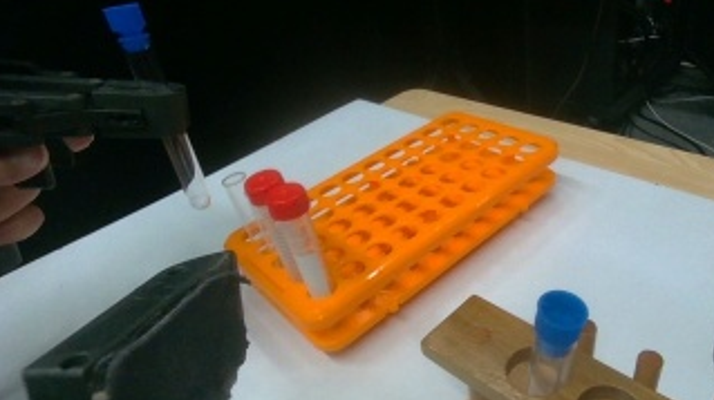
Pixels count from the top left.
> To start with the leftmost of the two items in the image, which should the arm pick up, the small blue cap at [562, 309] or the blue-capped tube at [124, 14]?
The blue-capped tube.
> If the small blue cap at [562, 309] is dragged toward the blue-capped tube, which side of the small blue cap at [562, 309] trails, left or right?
Right.
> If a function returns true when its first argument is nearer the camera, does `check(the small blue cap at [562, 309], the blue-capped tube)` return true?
Yes.
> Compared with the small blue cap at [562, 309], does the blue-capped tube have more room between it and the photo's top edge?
No.
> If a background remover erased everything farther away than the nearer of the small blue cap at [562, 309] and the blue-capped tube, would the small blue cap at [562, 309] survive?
Yes.
